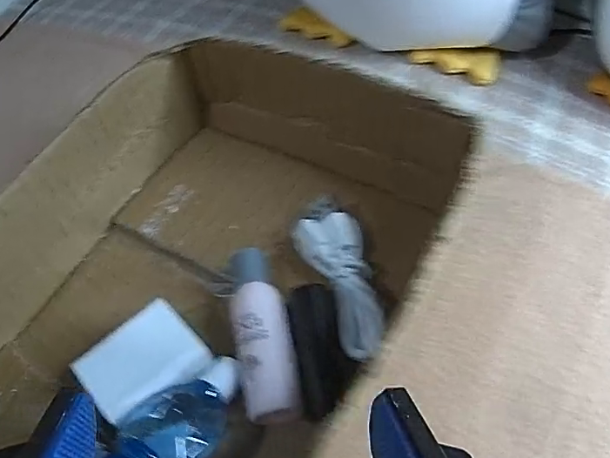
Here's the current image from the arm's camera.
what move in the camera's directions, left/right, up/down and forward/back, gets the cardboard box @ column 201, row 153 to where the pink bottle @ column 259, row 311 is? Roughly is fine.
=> 3 centimeters to the right, 8 centimeters down, 8 centimeters back
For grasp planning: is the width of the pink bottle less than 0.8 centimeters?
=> no
